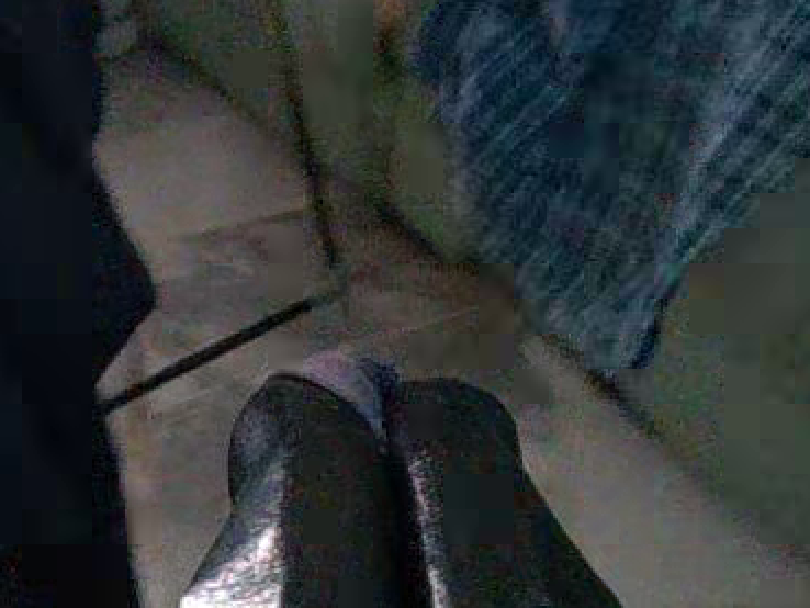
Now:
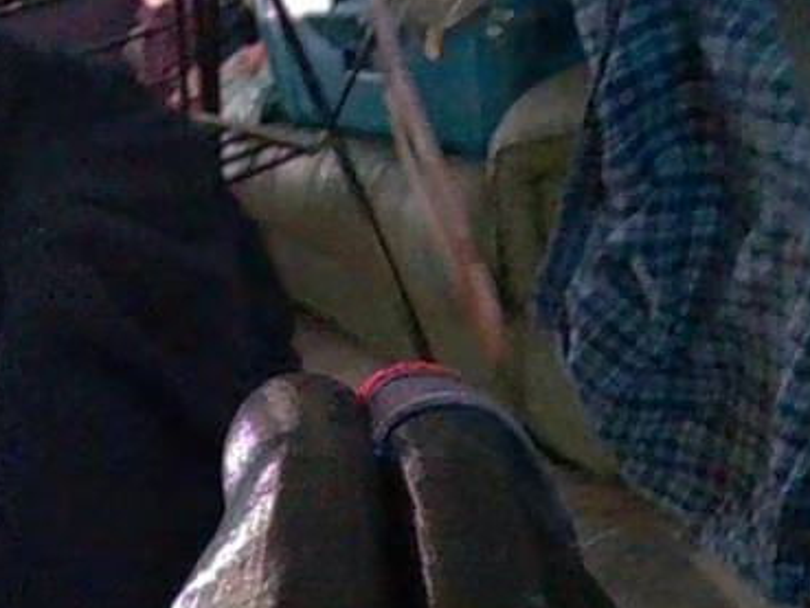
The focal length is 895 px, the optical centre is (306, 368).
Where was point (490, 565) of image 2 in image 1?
on the gripper
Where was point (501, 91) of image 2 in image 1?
out of view
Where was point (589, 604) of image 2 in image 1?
on the gripper
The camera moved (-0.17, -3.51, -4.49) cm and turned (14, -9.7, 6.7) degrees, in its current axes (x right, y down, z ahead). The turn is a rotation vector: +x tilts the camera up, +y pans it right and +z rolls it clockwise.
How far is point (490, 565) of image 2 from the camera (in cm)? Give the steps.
Match in image 1: it moves with the camera, so can't triangulate
Depth ≈ 6.2 cm
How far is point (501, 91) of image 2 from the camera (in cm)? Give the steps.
Match in image 1: out of view, so can't triangulate
Depth ≈ 96.8 cm
